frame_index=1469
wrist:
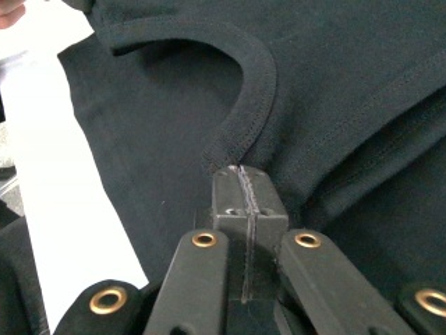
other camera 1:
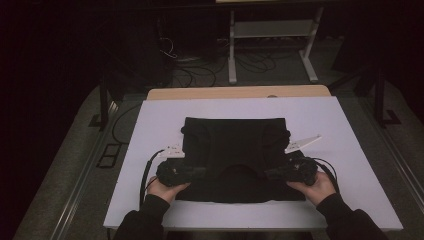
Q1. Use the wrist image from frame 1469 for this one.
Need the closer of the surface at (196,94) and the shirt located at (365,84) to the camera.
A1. The shirt located at (365,84)

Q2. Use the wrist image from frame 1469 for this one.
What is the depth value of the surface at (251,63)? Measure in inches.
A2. 6.9 in

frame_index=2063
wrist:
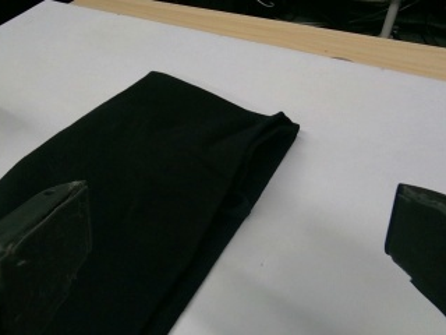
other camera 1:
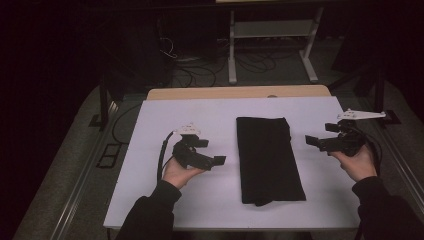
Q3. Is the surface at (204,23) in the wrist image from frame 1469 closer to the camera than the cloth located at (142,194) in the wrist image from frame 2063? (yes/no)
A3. Yes

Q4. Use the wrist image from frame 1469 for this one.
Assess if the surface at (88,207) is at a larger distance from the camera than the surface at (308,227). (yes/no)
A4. Yes

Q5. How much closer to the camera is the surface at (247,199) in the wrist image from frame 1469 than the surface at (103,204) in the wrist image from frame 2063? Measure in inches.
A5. 5.5 in

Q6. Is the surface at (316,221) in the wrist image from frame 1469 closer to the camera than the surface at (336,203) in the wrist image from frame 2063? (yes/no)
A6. Yes

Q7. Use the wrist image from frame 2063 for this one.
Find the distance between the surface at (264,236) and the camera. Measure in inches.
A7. 8.4 in

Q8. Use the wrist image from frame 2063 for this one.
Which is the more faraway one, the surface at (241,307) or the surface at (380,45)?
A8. The surface at (380,45)

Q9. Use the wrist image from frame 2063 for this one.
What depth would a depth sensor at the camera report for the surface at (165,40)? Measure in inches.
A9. 16.0 in

